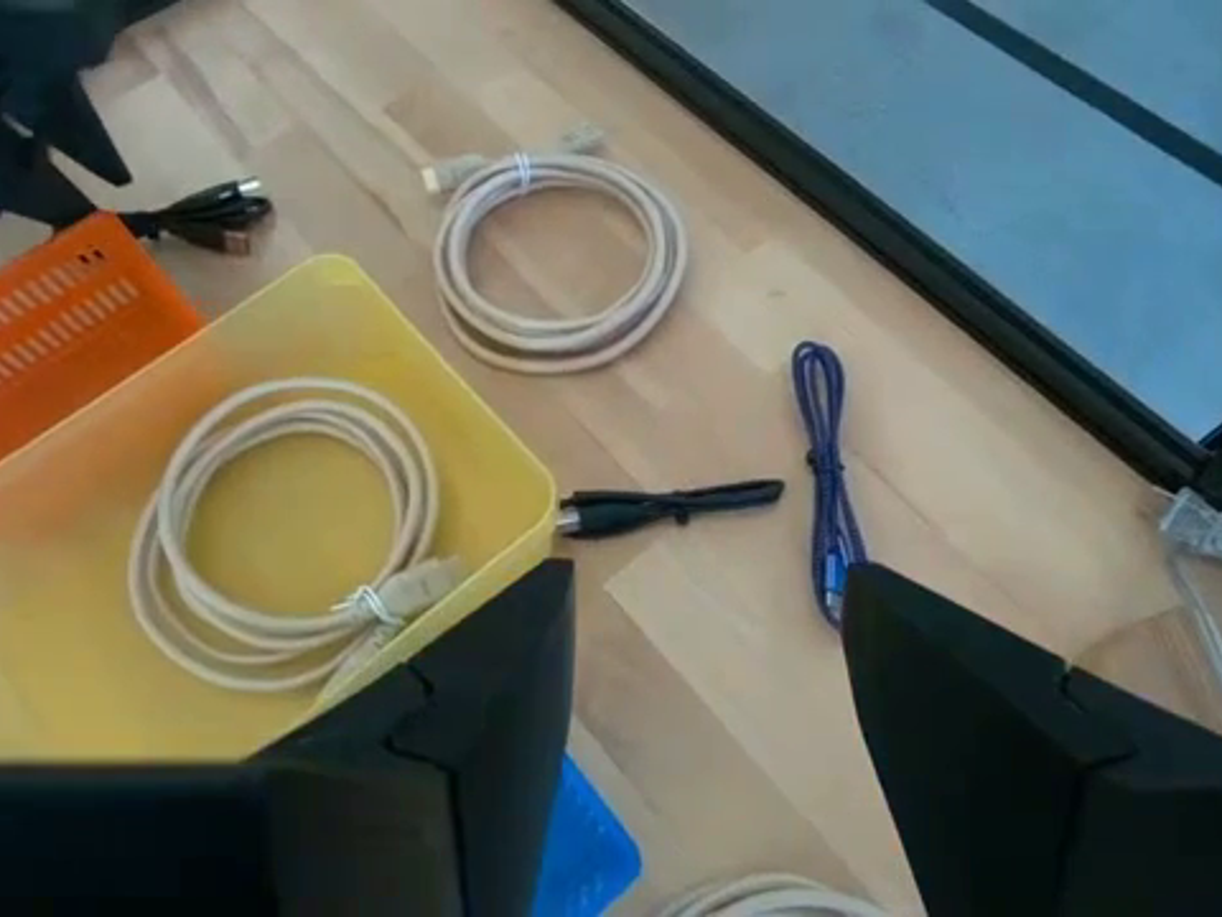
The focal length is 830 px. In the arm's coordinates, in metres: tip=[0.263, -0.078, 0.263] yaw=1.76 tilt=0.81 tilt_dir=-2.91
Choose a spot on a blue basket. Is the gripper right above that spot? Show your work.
Blue basket: at (589, 852)
Going straight down, the gripper lands at: (695, 773)
Gap right in the image ≈ -0.043 m
Gap up in the image ≈ -0.032 m
Image right, in the arm's axes = (cos(yaw), sin(yaw)) = (cos(1.76), sin(1.76)) = (-0.188, 0.982)
Image up, in the arm's axes = (-sin(yaw), cos(yaw)) = (-0.982, -0.188)
Move = gap right × image right + gap up × image up = -0.043 × (-0.188, 0.982) + (-0.032) × (-0.982, -0.188) = (0.040, -0.036) m
Target = tip + move = (0.263, -0.078) + (0.040, -0.036) = (0.303, -0.114) m
Length of the move = √(0.040² + (-0.036)²) = 0.054 m
Lined up (within 0.02 m)? 0.054 ≥ 0.02, so no
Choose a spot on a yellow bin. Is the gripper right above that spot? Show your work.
Yellow bin: at (19, 671)
Going straight down, the gripper lands at: (695, 773)
Gap right in the image ≈ -0.318 m
Gap up in the image ≈ 0.045 m
Image right, in the arm's axes = (cos(yaw), sin(yaw)) = (cos(1.76), sin(1.76)) = (-0.188, 0.982)
Image up, in the arm's axes = (-sin(yaw), cos(yaw)) = (-0.982, -0.188)
Move = gap right × image right + gap up × image up = -0.318 × (-0.188, 0.982) + 0.045 × (-0.982, -0.188) = (0.016, -0.321) m
Target = tip + move = (0.263, -0.078) + (0.016, -0.321) = (0.279, -0.399) m
Length of the move = √(0.016² + (-0.321)²) = 0.321 m
Lined up (within 0.02 m)? 0.321 ≥ 0.02, so no
